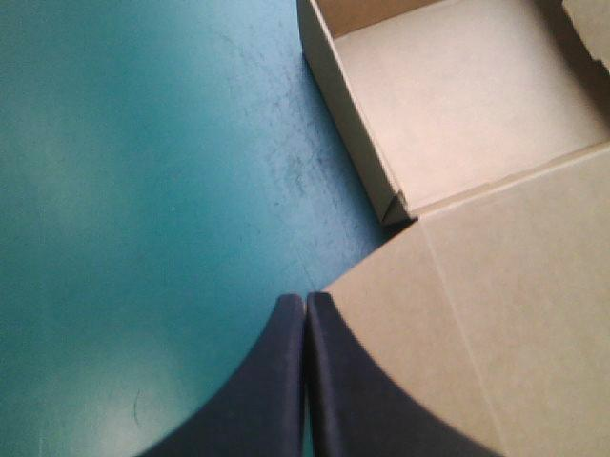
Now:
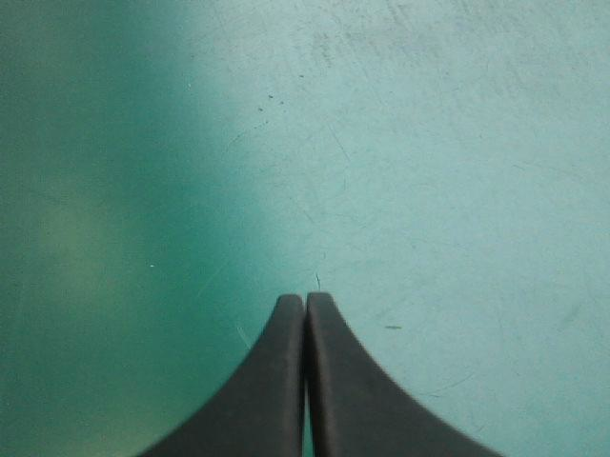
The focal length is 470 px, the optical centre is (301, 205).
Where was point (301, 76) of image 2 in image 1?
[277, 208]
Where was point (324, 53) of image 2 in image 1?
[298, 184]
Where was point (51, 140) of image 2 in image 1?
[52, 268]
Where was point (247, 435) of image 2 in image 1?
on the gripper
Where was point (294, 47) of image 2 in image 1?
[270, 174]
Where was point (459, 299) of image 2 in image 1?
hidden
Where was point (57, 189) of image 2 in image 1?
[63, 321]
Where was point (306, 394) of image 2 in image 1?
on the gripper
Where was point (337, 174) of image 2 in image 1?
hidden
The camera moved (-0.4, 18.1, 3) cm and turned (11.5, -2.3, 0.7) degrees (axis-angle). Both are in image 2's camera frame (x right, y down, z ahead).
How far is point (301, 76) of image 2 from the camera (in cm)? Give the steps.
Same point in image 1: (277, 208)
Lens distortion: small
Without the rotation = (277, 208) rotated by (-11.5, 2.3, -0.7) degrees = (296, 304)
Shift in y = 304 - 76 = 228 px
Pixels from centre = 304 - 205 = 99 px
Depth = (focal length * move down - pixels from centre * move ahead) / shift = (470 * 18.1 - 99 * 3) / 228 = (8507 - 297) / 228 = 8210 / 228 = 36.0 cm
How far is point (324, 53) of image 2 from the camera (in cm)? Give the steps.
Same point in image 1: (298, 184)
Lens distortion: small
Without the rotation = (298, 184) rotated by (-11.5, 2.3, -0.7) degrees = (317, 279)
Shift in y = 279 - 53 = 226 px
Pixels from centre = 279 - 205 = 74 px
Depth = (focal length * move down - pixels from centre * move ahead) / shift = (470 * 18.1 - 74 * 3) / 226 = (8507 - 222) / 226 = 8285 / 226 = 36.7 cm
